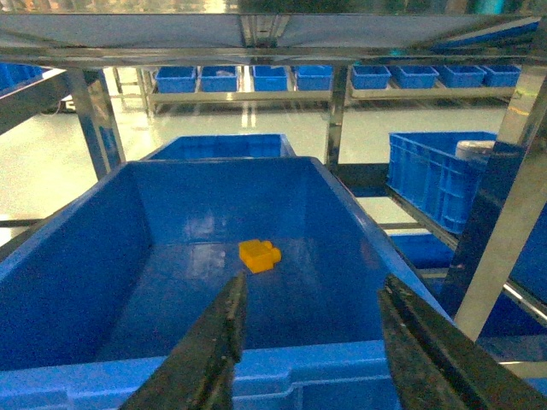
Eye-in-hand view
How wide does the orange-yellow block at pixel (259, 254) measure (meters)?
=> about 0.076 meters
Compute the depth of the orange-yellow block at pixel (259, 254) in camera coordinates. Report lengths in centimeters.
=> about 58.7 centimeters
